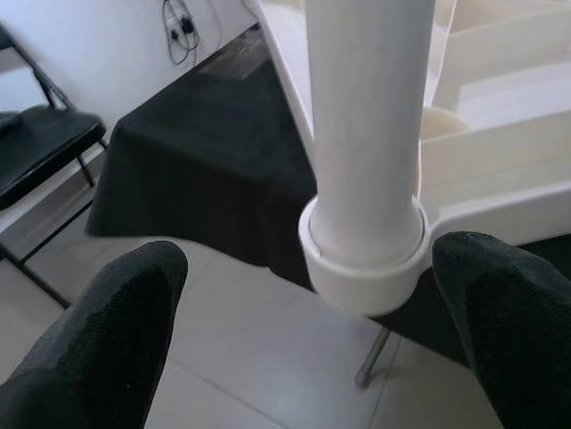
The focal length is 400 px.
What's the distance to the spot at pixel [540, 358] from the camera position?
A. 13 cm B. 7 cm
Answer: B.
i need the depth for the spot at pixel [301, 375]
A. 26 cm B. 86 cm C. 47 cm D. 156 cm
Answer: B.
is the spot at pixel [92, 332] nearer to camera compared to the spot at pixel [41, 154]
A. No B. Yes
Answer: B.
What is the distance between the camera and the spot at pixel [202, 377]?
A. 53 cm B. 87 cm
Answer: B.
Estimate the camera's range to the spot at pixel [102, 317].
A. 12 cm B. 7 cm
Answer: B.
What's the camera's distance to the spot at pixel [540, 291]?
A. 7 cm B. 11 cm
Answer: A.
